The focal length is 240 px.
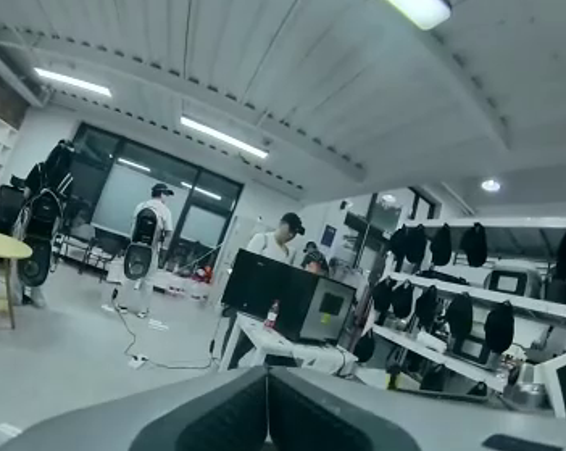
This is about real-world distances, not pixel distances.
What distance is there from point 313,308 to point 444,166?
2.260 m

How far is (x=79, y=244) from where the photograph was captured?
3.424 meters

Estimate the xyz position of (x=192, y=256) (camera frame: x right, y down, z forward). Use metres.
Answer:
(-1.755, 0.599, 4.491)

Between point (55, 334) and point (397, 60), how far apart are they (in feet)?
11.585

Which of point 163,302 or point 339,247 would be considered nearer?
point 163,302

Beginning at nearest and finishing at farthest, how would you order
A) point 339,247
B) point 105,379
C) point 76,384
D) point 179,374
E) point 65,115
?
point 76,384, point 105,379, point 179,374, point 65,115, point 339,247

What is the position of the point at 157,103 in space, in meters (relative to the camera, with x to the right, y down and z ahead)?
(-1.873, -1.906, 3.271)

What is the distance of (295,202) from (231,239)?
163.0cm

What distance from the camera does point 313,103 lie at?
244.2cm

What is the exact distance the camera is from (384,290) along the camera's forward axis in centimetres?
167.0

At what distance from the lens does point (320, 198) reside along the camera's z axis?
15.694ft

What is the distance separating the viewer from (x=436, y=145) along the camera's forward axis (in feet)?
7.544

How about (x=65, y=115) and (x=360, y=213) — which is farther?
(x=360, y=213)

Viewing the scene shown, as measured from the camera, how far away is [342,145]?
303.5 centimetres

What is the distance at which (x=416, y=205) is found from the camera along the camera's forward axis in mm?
7128

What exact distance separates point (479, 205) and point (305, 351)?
319.12 inches

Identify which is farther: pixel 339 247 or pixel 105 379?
pixel 339 247

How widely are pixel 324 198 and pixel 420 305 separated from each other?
342.7 centimetres

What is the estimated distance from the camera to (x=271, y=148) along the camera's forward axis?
12.348ft

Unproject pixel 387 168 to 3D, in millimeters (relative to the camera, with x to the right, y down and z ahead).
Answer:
(1387, -769, 3119)

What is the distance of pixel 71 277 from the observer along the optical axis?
2752mm

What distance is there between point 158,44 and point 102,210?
323.1 centimetres

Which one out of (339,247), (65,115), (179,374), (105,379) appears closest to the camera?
(105,379)
